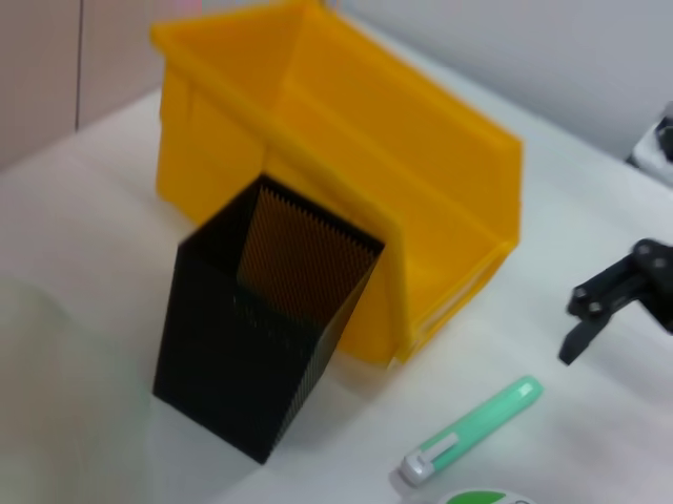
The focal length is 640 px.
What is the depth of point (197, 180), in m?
0.40
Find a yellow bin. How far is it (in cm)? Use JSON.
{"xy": [279, 91], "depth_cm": 47.0}
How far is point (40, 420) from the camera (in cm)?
29.5
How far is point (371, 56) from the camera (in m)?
0.42
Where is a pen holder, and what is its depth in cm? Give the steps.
Location: (269, 278)
Endpoints: (188, 415), (312, 203)
Span in the image = √((312 − 188)² + (415 − 203)²) = 246 px
Actual span ≈ 12.6 cm
Depth = focal length × actual span / span in the image = 640 × 12.6 / 246 = 32.8 cm
